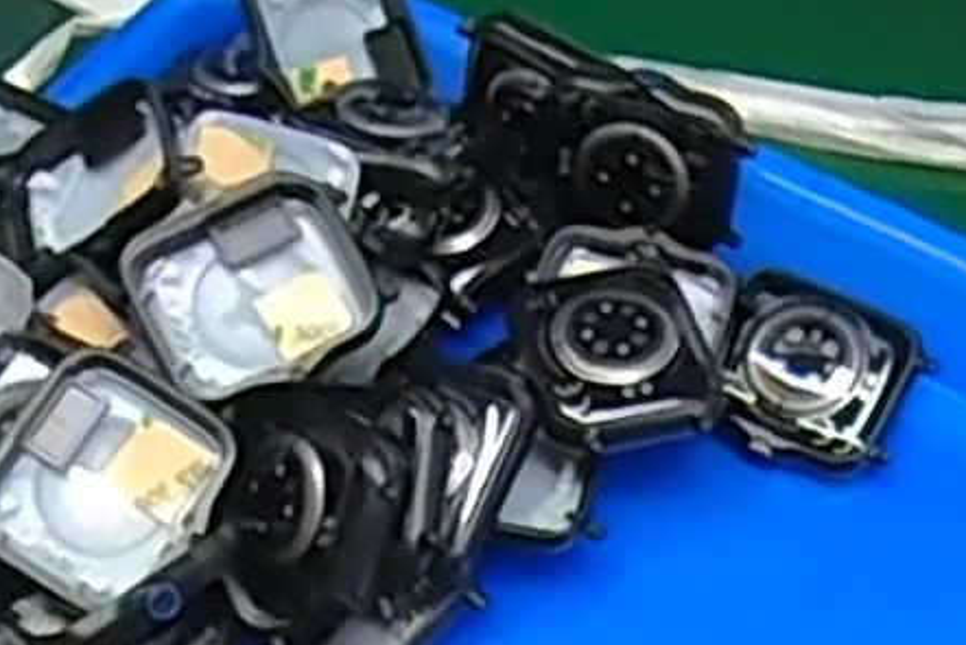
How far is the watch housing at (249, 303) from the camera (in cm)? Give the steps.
Edge pixels: (141, 330), (359, 248)
Actual span ≈ 4.5 cm
Span in the image = √((359 - 141)² + (330 - 248)²) = 233 px
Focal length ≈ 1610 px
Distance from the camera = focal length · actual span / span in the image = 1610 · 4.5 / 233 = 31.1 cm
